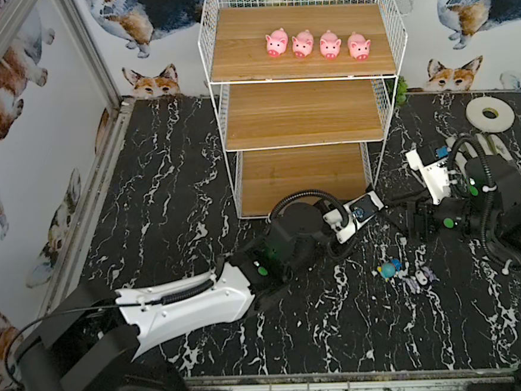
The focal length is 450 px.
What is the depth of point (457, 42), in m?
1.160
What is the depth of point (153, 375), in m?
0.609
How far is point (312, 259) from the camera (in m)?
0.672
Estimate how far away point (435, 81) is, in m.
1.256
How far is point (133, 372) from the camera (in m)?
0.555
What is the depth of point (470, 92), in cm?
125.9
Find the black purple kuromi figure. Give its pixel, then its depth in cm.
(423, 277), 87.9 cm
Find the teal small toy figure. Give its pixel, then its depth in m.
(387, 270), 0.898 m
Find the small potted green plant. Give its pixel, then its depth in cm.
(403, 83), 105.9 cm
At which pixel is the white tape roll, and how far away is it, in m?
(485, 112), 1.194 m
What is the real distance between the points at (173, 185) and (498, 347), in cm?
76.5
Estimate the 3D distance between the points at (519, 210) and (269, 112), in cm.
47.4
